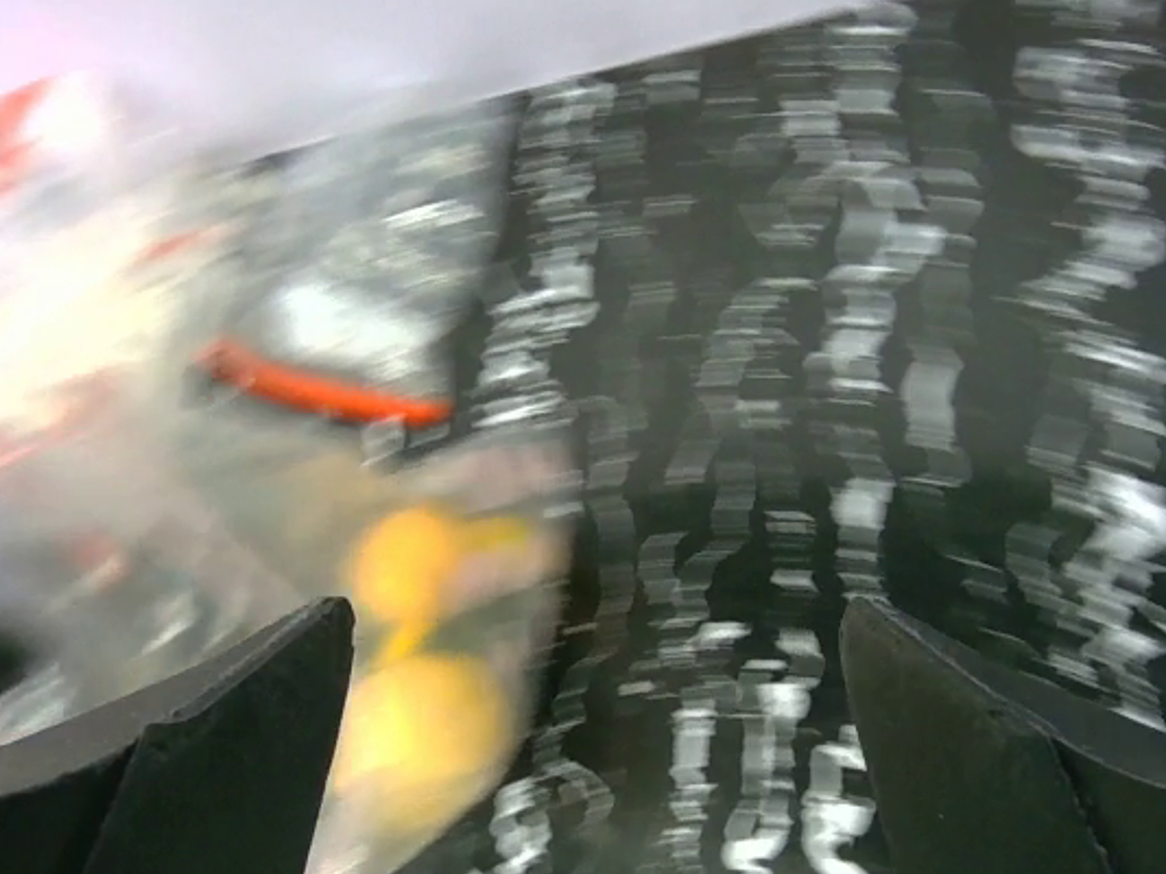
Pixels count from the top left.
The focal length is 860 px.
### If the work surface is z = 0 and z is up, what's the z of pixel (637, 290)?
~0 cm

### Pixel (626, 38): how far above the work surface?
~2 cm

